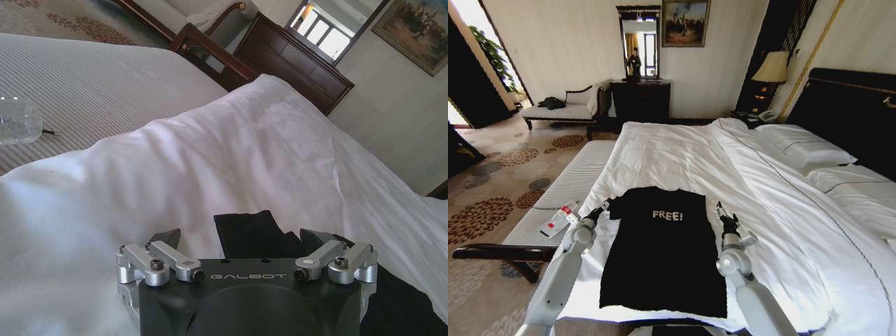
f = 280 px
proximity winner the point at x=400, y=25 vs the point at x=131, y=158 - The point at x=131, y=158.
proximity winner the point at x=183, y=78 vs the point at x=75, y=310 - The point at x=75, y=310.
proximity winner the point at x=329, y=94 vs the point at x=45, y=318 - The point at x=45, y=318.
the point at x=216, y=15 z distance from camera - 248.6cm.
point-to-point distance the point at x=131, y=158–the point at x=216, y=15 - 264.6cm.
